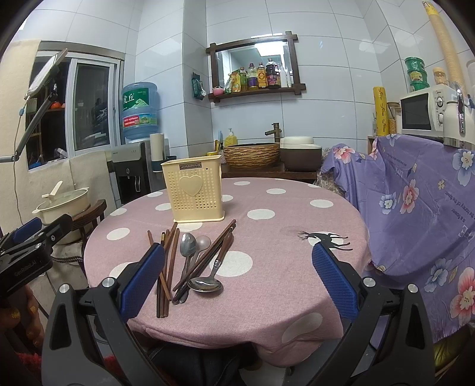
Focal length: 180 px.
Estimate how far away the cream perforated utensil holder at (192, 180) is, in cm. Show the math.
Actual span: about 13.4 cm
Edges: (167, 191), (221, 187)
Apparent span = sqrt((221 - 167)^2 + (191 - 187)^2) = 54 px
Distance from the camera = focal length * actual span / apparent span = 180 * 13.4 / 54 = 44.7 cm
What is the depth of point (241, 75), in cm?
120.7
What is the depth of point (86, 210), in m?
0.570
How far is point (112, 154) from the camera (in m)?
1.017
